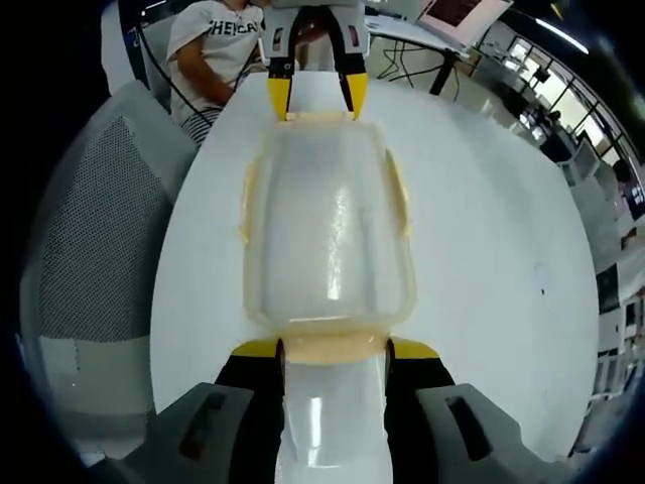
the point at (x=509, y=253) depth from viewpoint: 0.253m.
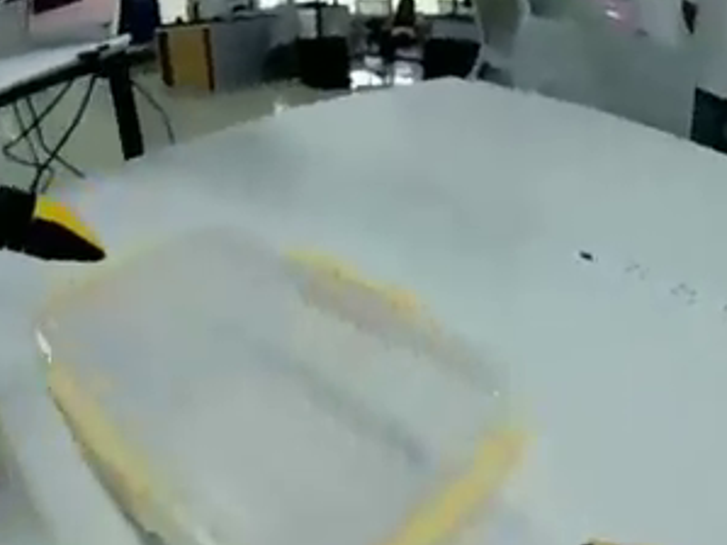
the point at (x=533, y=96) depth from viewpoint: 0.963m.
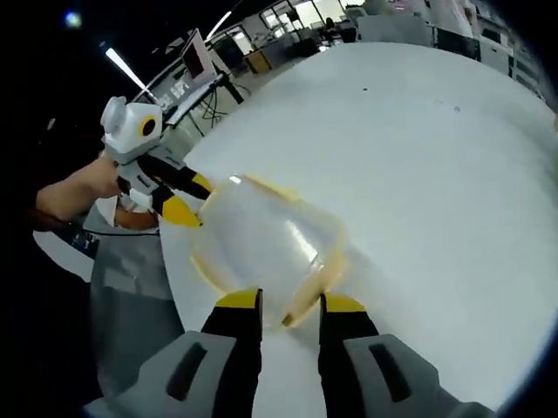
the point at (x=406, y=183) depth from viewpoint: 0.195m.
